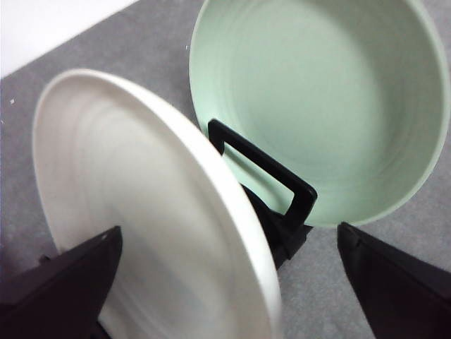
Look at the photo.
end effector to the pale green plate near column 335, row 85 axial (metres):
0.122
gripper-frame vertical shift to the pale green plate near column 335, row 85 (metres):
0.048 up
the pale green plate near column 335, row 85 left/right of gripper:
right
